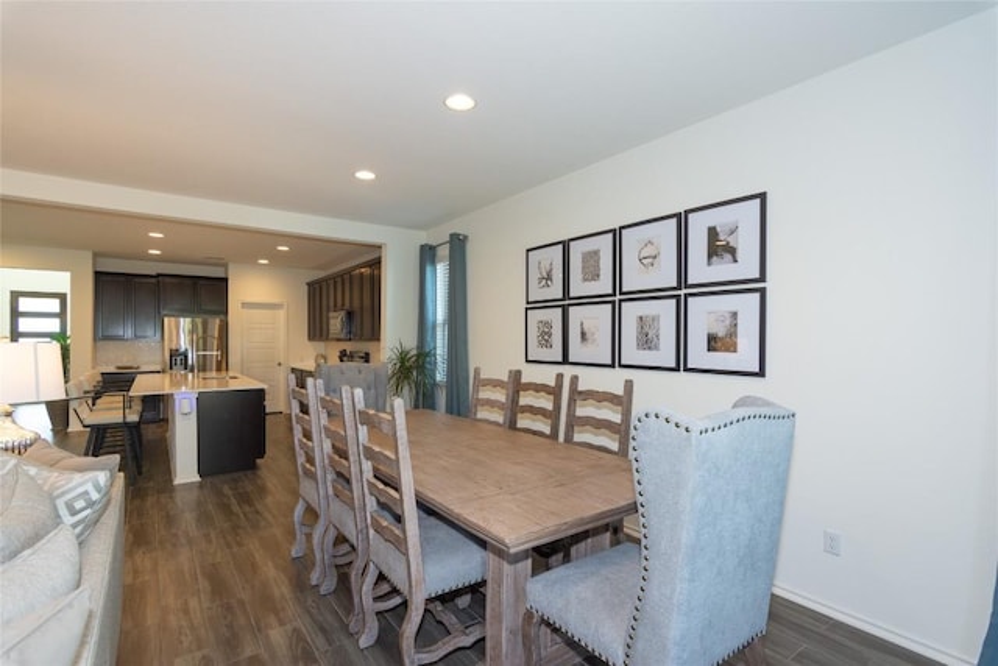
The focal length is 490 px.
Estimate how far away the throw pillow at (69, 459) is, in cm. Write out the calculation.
Edge pixels: (26, 449), (119, 468)
Physical span ≈ 35.2 cm
Span in the image = √((119 − 26)² + (468 − 449)²) = 95 px
Distance from the camera = focal length × physical span ÷ span in the image = 490 × 35.2 ÷ 95 = 181.6 cm
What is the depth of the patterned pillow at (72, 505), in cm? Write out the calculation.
Edge pixels: (25, 470), (110, 471)
Physical span ≈ 24.2 cm
Span in the image = √((110 − 25)² + (471 − 470)²) = 85 px
Distance from the camera = focal length × physical span ÷ span in the image = 490 × 24.2 ÷ 85 = 139.5 cm
